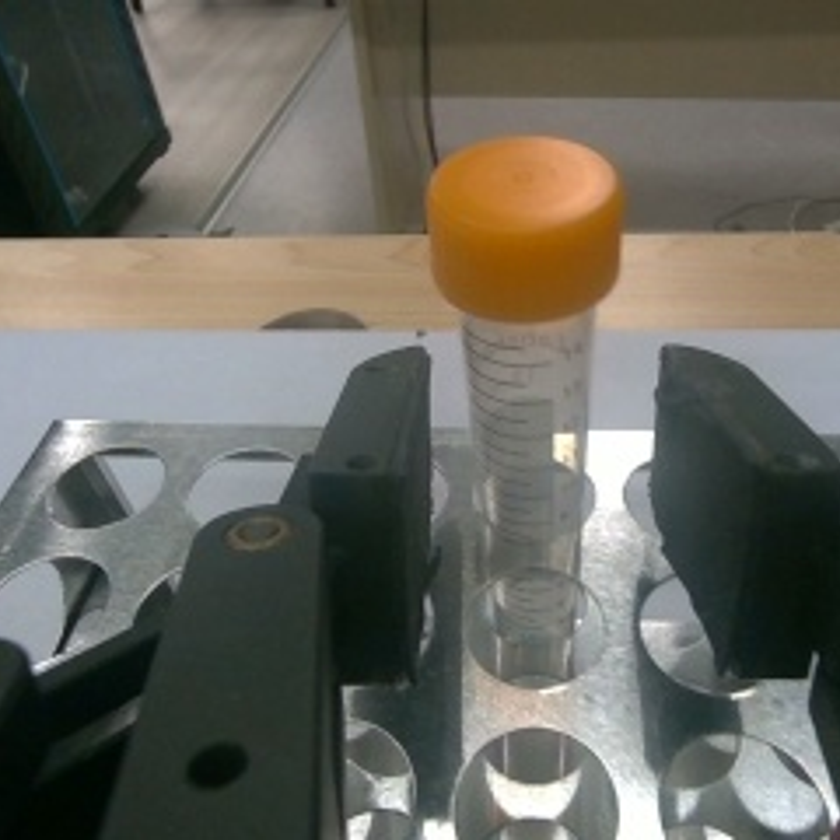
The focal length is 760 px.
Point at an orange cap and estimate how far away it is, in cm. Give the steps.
Location: (523, 190)
Opposite edges: (428, 229), (621, 229)
Apparent size = 621 - 428 = 193 px
Actual size ≈ 2.0 cm
Depth = focal length × actual size / apparent size = 760 × 2.0 / 193 = 7.9 cm
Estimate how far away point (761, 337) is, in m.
0.27
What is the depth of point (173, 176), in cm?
190.6
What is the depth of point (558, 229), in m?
0.07
